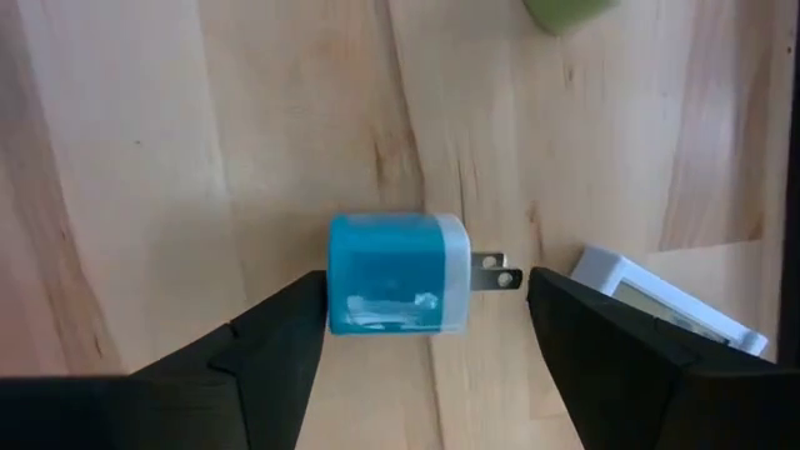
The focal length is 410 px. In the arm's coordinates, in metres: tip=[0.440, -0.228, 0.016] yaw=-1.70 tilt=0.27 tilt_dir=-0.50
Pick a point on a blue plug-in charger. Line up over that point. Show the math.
Blue plug-in charger: at (406, 270)
Spot straight below the gripper: (437, 290)
Error right in the image ≈ -0.009 m
Error up in the image ≈ 0.007 m
Image right, in the arm's axes = (cos(yaw), sin(yaw)) = (cos(-1.70), sin(-1.70)) = (-0.129, -0.992)
Image up, in the arm's axes = (-sin(yaw), cos(yaw)) = (0.992, -0.129)
Move = error right × image right + error up × image up = -0.009 × (-0.129, -0.992) + 0.007 × (0.992, -0.129) = (0.008, 0.008) m
Target = tip + move = (0.440, -0.228) + (0.008, 0.008) = (0.448, -0.220) m
Length of the move = √(0.008² + 0.008²) = 0.011 m
Lined up before the move (within 0.02 m)? 0.011 < 0.02, so yes
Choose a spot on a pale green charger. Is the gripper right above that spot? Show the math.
Pale green charger: at (563, 18)
Spot straight below the gripper: (437, 290)
Error right in the image ≈ 0.038 m
Error up in the image ≈ 0.075 m
Image right, in the arm's axes = (cos(yaw), sin(yaw)) = (cos(-1.70), sin(-1.70)) = (-0.129, -0.992)
Image up, in the arm's axes = (-sin(yaw), cos(yaw)) = (0.992, -0.129)
Move = error right × image right + error up × image up = 0.038 × (-0.129, -0.992) + 0.075 × (0.992, -0.129) = (0.069, -0.047) m
Target = tip + move = (0.440, -0.228) + (0.069, -0.047) = (0.509, -0.275) m
Length of the move = √(0.069² + (-0.047)²) = 0.083 m
Lined up (within 0.02 m)? 0.083 ≥ 0.02, so no
